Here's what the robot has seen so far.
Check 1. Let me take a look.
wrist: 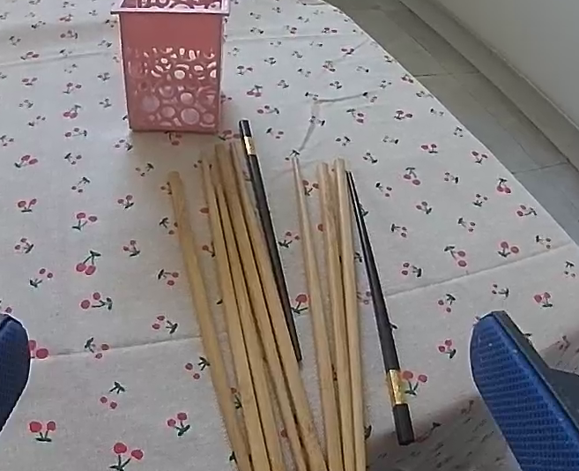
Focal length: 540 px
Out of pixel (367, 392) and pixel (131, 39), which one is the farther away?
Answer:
pixel (131, 39)
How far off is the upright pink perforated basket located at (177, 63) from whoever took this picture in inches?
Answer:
13.9
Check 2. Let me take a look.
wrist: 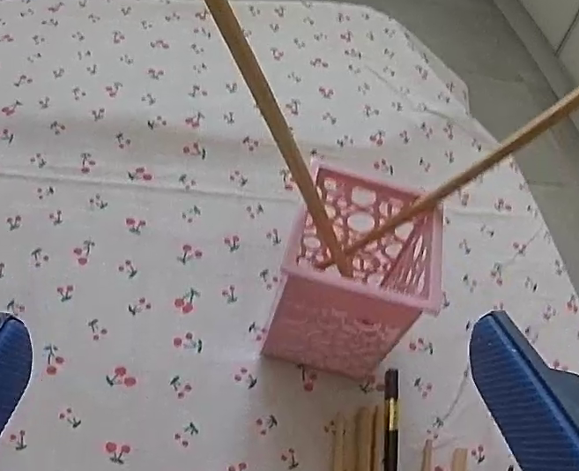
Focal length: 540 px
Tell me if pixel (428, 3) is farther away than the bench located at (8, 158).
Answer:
yes
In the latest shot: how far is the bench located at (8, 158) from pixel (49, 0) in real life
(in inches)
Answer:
8.8
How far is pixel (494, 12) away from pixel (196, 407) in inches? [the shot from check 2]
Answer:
51.4
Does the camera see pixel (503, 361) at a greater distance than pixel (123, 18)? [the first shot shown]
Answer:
no
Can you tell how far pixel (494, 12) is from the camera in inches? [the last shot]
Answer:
49.4
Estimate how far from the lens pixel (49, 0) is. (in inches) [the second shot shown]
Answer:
19.1
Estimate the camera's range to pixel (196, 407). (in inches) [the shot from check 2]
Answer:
11.8
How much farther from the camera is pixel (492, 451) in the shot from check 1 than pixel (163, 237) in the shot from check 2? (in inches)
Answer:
3.5
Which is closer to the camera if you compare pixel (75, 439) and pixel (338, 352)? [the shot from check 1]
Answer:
pixel (75, 439)
